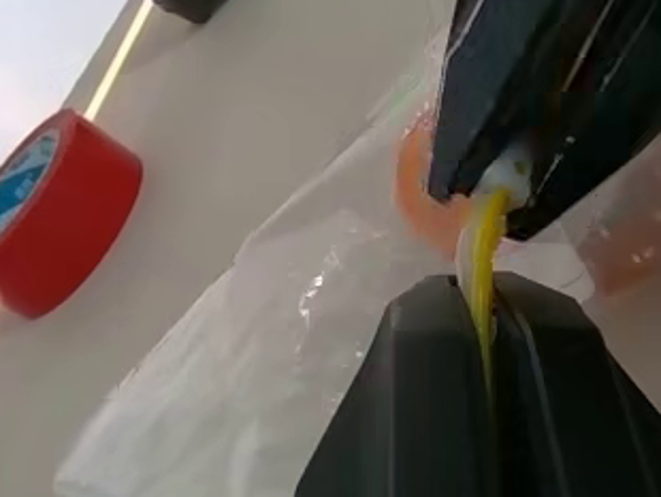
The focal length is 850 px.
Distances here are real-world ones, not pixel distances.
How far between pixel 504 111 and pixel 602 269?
12.0 cm

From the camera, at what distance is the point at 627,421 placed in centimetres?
6.6

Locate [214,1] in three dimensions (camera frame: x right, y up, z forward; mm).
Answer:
(-79, 169, 577)

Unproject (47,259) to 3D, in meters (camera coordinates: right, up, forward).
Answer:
(-0.148, -0.005, 0.454)

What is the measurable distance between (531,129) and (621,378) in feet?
0.098

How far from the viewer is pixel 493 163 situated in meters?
0.090

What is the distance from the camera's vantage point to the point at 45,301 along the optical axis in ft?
1.548

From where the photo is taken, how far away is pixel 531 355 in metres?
0.071

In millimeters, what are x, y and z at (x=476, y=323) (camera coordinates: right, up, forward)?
(14, -7, 80)

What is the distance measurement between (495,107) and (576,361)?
0.094ft

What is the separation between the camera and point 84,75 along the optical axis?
72.6 centimetres

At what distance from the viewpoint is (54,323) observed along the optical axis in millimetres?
483

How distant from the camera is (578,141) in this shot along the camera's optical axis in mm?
86

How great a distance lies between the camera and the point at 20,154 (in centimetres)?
50.6

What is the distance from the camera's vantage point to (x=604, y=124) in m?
0.084
